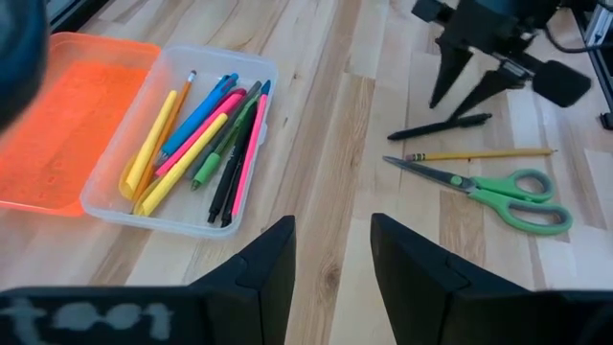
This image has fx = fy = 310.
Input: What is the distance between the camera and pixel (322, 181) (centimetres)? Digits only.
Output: 32.2
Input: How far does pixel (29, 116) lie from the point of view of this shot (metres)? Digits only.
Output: 0.327
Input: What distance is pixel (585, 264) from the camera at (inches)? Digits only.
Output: 11.8
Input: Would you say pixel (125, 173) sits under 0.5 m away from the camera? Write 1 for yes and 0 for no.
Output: 1
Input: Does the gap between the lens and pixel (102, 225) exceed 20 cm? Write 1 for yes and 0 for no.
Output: 1
